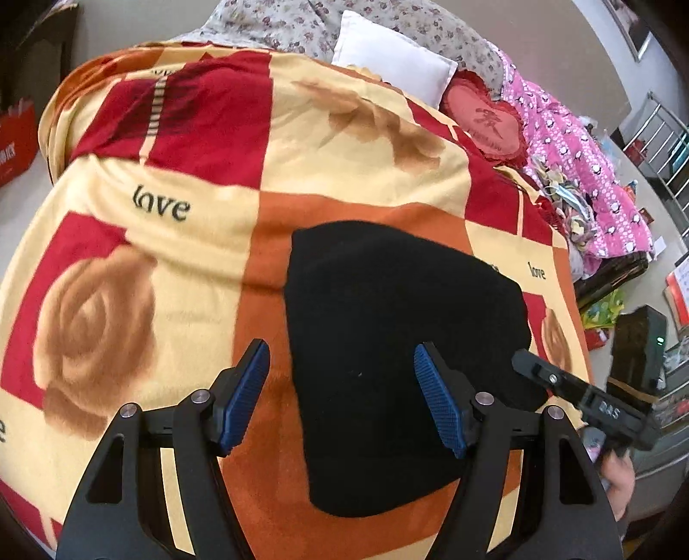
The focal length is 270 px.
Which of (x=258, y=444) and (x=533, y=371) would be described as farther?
(x=533, y=371)

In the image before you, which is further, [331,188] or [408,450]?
[331,188]

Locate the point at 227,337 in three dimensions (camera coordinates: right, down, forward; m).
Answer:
(-0.068, 0.034, 0.146)

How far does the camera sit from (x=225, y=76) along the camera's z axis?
0.20 meters

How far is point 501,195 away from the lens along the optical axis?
1.072ft

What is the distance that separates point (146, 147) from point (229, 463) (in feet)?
0.90

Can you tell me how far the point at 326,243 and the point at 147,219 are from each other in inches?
5.33

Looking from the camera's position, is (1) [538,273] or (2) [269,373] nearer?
(2) [269,373]

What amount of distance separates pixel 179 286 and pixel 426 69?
2.826 feet

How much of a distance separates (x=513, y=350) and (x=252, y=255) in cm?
21.0

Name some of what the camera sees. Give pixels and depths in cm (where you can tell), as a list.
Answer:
- rose-patterned blanket [181,241]: 15.7 cm
- white pillow [392,56]: 54.1 cm
- red heart cushion [487,123]: 69.1 cm
- pink quilt [573,160]

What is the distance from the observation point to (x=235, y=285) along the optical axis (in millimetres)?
164

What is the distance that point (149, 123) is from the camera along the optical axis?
184 millimetres

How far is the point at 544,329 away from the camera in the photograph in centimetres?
29.4

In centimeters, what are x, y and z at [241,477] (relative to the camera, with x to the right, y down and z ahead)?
(-5.4, 10.7, 10.8)

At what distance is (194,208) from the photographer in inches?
6.57

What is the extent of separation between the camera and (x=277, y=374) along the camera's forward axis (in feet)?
0.48

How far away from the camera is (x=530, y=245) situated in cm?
36.6
